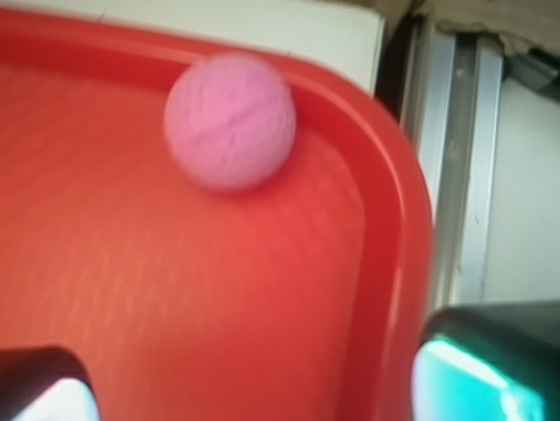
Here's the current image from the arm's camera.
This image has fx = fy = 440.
[request] Say how much deeper the red tray near (124, 292) sits than the pink dimpled ball near (230, 121). Reply in plain English.
[reply] Around 1.0in deeper.
[request] Measure the straight-line distance from the point at (44, 0) to the pink dimpled ball near (230, 121). Reply in plain English.
[reply] Just about 4.8in.
[request] Hey, which is nearer the camera, the point at (44, 0) or the point at (194, 308)? Reply in plain English.
[reply] Pretty sure it's the point at (194, 308).
[request] Could you work out the distance between the red tray near (124, 292) and the point at (161, 214)? Reply in plain English.
[reply] They're about 1.2in apart.
[request] Between the point at (193, 231) and the point at (276, 132), what's closest to the camera? Reply in plain English.
[reply] The point at (276, 132) is nearer.
[request] Which is more close to camera, the point at (401, 357) or the point at (161, 214)? Reply in plain English.
[reply] Should be the point at (401, 357).
[request] Give the depth of the point at (94, 268) relative to the camera. Reply in plain English.
[reply] It's about 5.8in away.
